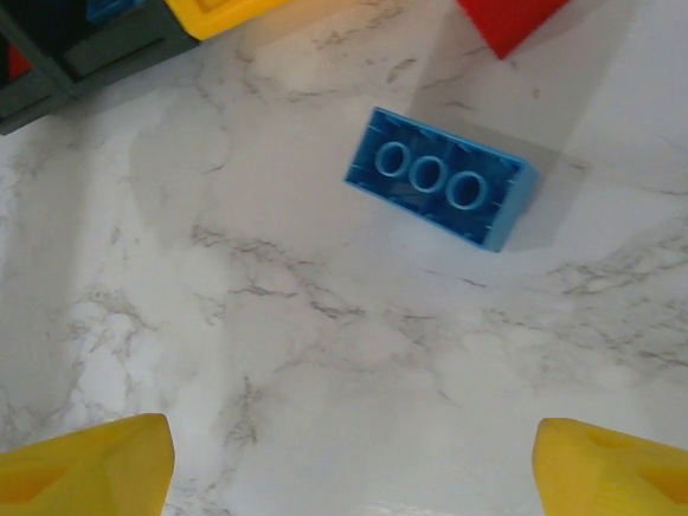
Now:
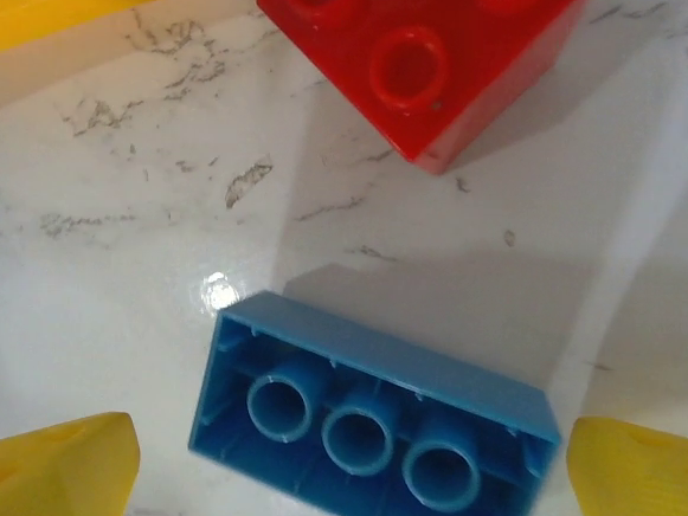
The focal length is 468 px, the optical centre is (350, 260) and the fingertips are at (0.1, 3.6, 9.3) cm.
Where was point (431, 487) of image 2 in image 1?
[461, 197]
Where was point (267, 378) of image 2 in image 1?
[389, 143]
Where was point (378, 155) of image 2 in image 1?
[471, 51]
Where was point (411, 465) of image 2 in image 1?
[452, 186]
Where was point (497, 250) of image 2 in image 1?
[528, 100]
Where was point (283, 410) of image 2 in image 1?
[394, 162]
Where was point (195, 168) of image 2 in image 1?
[375, 62]
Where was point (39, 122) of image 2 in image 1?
[301, 43]
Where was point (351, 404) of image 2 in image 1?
[428, 155]
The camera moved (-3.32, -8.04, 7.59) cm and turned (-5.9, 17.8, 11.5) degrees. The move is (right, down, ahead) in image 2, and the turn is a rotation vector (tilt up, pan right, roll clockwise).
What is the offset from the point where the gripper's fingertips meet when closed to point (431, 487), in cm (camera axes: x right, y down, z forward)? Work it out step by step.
In image 1: (461, 197)
Lens distortion: small
Corrected for the turn = (461, 197) rotated by (5.9, -17.8, -11.5) degrees = (295, 142)
Disparity in y = 142 - 487 = -345 px
Pixels from centre = 142 - 260 = -118 px
Depth = (focal length * move down - pixels from centre * move ahead) / disparity = (468 * (-8.04) - (-118) * 7.59) / (-345) = (-3762.72 - (-895.62)) / (-345) = -2867.1 / (-345) = 8.3 cm
Right of the camera = (x - centre x) * depth / focal length = (431 - 350) * 8.3 / 468 = 1.4 cm
Down from the camera = (y - centre y) * depth / focal length = (487 - 260) * 8.3 / 468 = 4.0 cm
Offset = (right, down, depth) - fingertips = (1.4, 4.0, 8.3) - (0.1, 3.6, 9.3) = (1.3, 0.4, -1.0) cm
Is that point where the fingertips would close? yes
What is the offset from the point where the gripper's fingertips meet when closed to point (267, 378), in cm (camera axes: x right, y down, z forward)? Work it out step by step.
In image 1: (389, 143)
Lens distortion: small
Corrected for the turn = (389, 143) rotated by (5.9, -17.8, -11.5) degrees = (210, 95)
Disparity in y = 95 - 378 = -283 px
Pixels from centre = 95 - 260 = -165 px
Depth = (focal length * move down - pixels from centre * move ahead) / disparity = (468 * (-8.04) - (-165) * 7.59) / (-283) = (-3762.72 - (-1252.35)) / (-283) = -2510.37 / (-283) = 8.9 cm
Right of the camera = (x - centre x) * depth / focal length = (267 - 350) * 8.9 / 468 = -1.6 cm
Down from the camera = (y - centre y) * depth / focal length = (378 - 260) * 8.9 / 468 = 2.2 cm
Offset = (right, down, depth) - fingertips = (-1.6, 2.2, 8.9) - (0.1, 3.6, 9.3) = (-1.7, -1.4, -0.4) cm
Is that point where the fingertips would close? maybe
